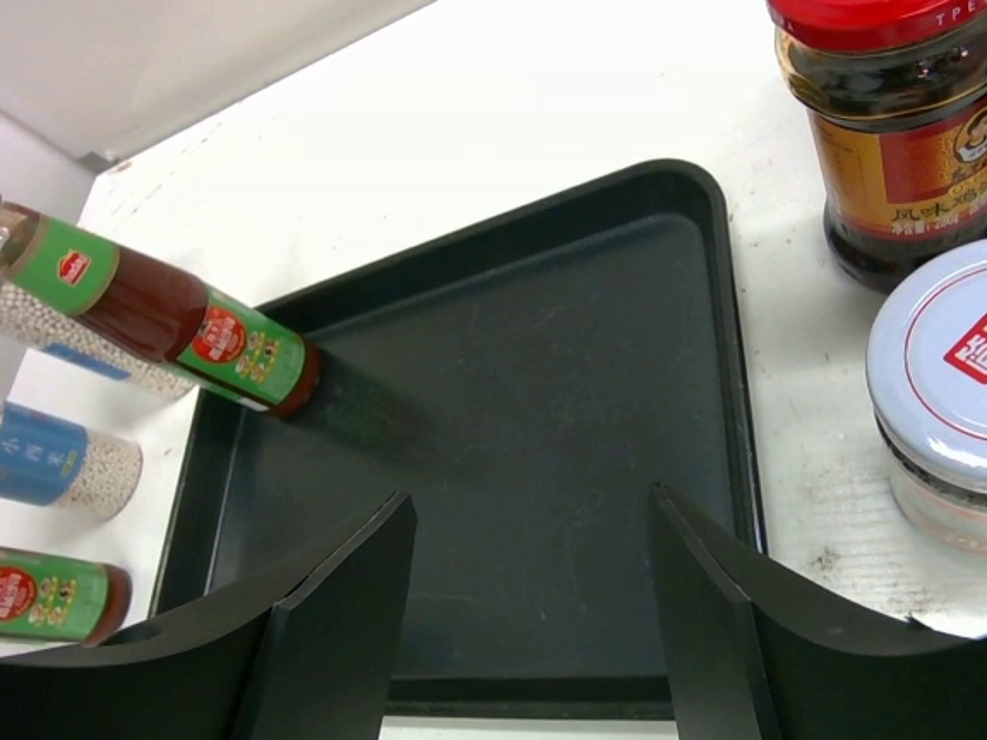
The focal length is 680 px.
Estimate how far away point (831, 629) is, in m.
0.072
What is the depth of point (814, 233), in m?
0.287
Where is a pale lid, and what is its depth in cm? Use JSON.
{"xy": [984, 341], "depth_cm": 15.2}
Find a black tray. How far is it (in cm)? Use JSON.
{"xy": [550, 352], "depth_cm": 33.3}
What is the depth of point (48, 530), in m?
0.510
